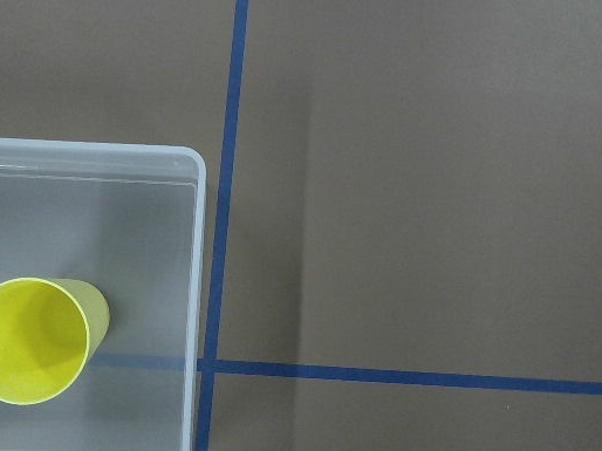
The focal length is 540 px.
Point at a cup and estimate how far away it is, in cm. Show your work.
Pixel: (28, 339)
Opposite edges: (35, 278), (35, 403)
Apparent size = 403 - 278 = 125 px
Physical size ≈ 8.6 cm
Depth = focal length × physical size / apparent size = 540 × 8.6 / 125 = 37.2 cm
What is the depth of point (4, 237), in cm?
41.7
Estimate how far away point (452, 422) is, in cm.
43.3
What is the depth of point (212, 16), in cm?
44.0
